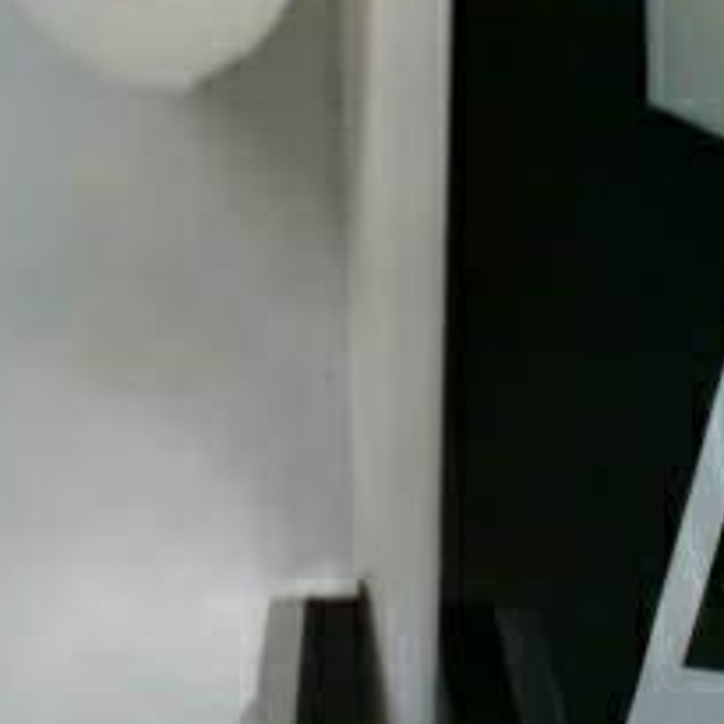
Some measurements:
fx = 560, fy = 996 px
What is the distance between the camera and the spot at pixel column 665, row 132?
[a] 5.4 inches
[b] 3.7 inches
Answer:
[b]
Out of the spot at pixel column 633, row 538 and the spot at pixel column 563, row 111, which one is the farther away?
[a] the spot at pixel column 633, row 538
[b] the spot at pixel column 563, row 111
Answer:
[a]
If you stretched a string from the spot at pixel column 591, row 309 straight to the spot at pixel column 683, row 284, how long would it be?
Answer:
0.7 inches
